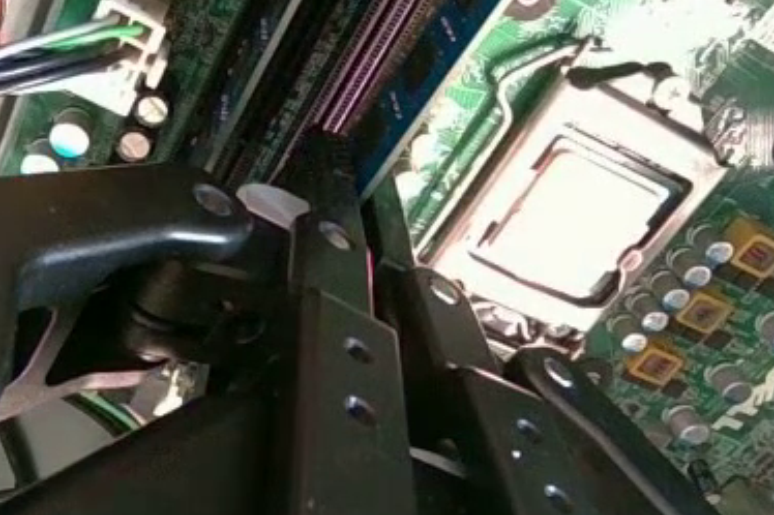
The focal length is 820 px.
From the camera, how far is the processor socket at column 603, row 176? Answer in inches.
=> About 6.9 in from the camera.
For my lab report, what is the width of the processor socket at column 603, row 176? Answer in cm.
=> Probably around 5.5 cm.
